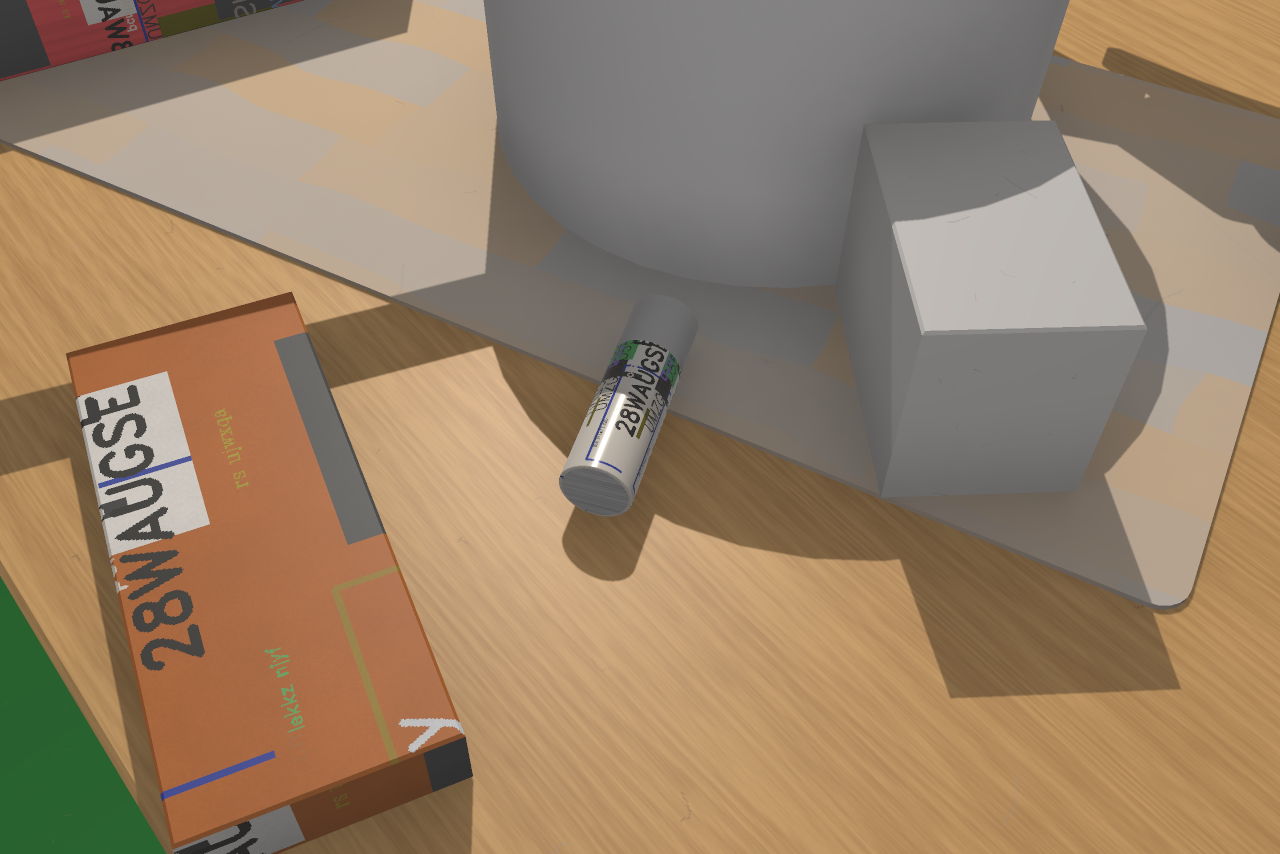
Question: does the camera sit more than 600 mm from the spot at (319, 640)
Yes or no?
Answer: No

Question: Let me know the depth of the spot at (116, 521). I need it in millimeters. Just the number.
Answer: 326

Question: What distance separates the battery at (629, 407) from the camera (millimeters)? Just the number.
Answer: 353

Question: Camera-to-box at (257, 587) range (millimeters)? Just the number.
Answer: 314

